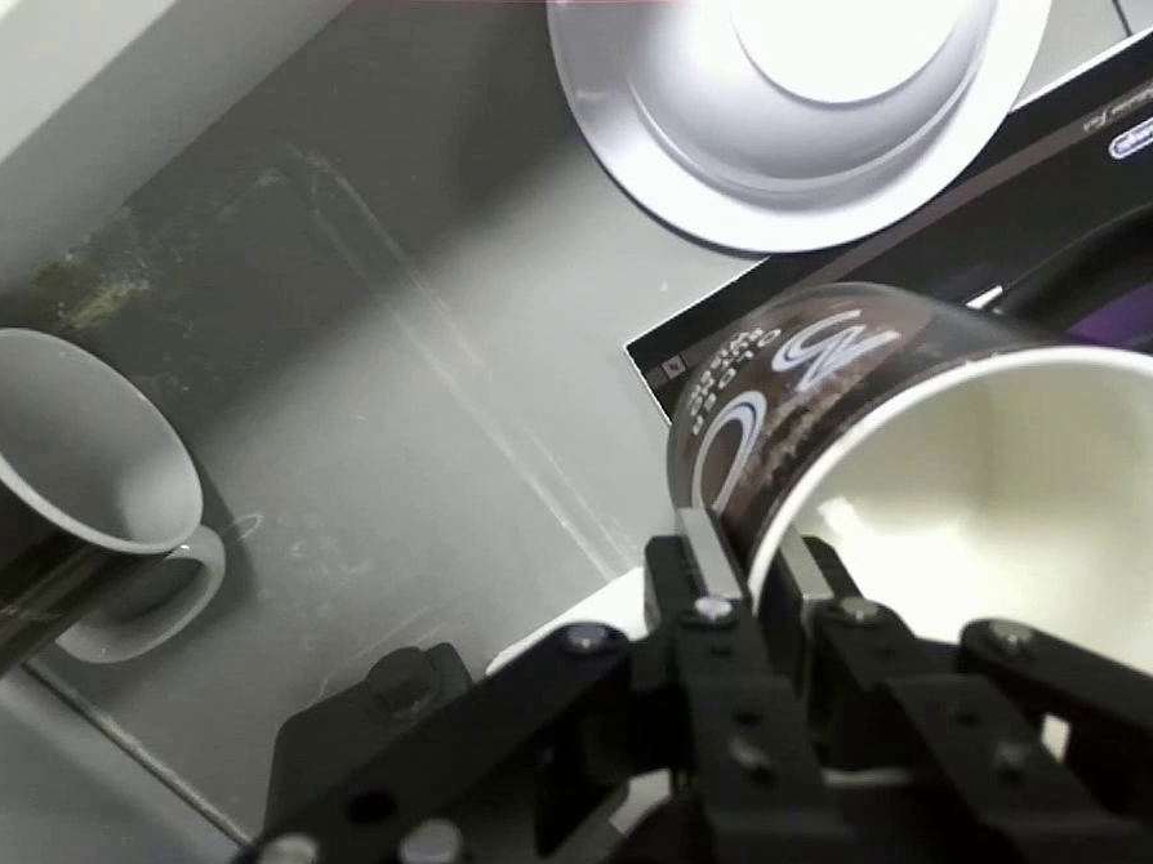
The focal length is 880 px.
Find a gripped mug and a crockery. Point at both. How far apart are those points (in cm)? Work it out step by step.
Gripped mug: pixel (1019, 504), depth ≈ 21.4 cm
Crockery: pixel (782, 155), depth ≈ 28.5 cm
Offset in the image plane ≈ 11.7 cm
Depth offset = 28.5 − 21.4 = 7.1 cm
Total distance = √(offset in the image plane² + depth offset²) = √(11.7² + 7.1²) = 13.7 cm
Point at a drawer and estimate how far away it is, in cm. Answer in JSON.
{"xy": [421, 424], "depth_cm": 33.9}
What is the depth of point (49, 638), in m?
0.294
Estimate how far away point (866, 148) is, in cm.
28.7
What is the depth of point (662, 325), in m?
0.328
